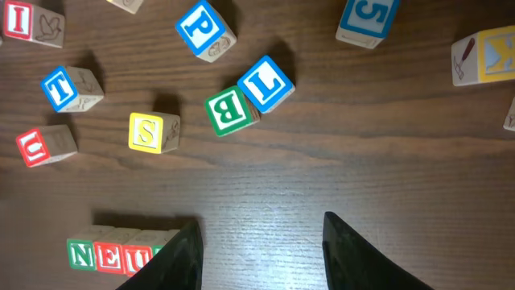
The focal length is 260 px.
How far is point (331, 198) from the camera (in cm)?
21.5
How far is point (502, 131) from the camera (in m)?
0.183
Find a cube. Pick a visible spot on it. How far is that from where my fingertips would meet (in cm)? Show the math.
Where the fingertips would meet: pixel (254, 239), depth ~ 9.5 cm
Cube: pixel (203, 28), depth ~ 18.8 cm
Ahead = object depth - fingertip depth = 18.8 - 9.5 = 9.3 cm
Right of the fingertips ~ -3.7 cm
Down from the fingertips ~ -11.8 cm
Straight-line distance = sqrt(ahead**2 + right**2 + down**2) = sqrt(9.3**2 + (-3.7)**2 + (-11.8)**2) = 15.5 cm
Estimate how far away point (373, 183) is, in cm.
20.7
